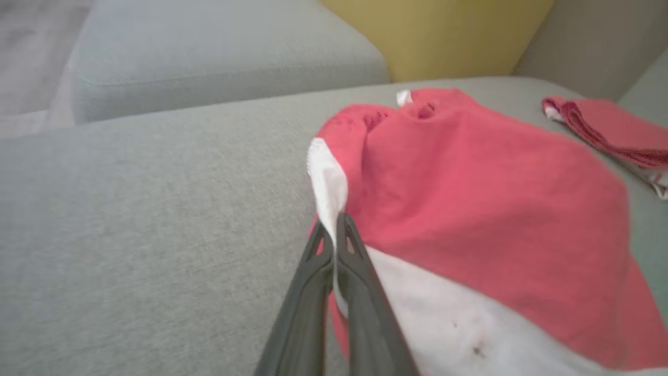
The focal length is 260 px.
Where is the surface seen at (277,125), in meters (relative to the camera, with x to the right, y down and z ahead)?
(-0.053, -0.070, 0.241)

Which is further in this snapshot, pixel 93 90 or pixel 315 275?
pixel 93 90

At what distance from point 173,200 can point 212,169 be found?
0.036 m

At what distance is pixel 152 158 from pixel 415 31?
531 millimetres

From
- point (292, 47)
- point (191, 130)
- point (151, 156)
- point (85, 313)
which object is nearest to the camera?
point (85, 313)

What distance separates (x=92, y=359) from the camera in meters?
0.106

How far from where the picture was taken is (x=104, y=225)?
0.486 feet

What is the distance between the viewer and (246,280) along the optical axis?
0.136m

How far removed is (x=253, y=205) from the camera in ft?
0.556

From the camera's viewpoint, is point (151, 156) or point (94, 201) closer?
point (94, 201)

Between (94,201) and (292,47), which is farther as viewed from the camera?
(292,47)

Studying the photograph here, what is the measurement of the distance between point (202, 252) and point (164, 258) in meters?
0.020

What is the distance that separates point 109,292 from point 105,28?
0.516 m

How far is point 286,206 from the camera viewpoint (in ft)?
0.564

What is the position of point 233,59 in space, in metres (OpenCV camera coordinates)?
(-0.160, -0.221, 0.399)

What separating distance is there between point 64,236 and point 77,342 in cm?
6.7

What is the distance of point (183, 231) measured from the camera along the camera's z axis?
15.1 cm

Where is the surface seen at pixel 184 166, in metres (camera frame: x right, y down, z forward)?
(-0.112, -0.025, 0.189)

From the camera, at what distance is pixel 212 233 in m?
0.152

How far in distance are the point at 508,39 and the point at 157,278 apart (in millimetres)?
712

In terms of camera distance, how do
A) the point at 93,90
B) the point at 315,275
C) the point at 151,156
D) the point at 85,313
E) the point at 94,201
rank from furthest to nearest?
the point at 93,90 > the point at 151,156 > the point at 94,201 > the point at 85,313 > the point at 315,275

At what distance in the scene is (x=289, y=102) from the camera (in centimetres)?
27.7

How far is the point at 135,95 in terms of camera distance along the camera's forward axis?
0.348 m
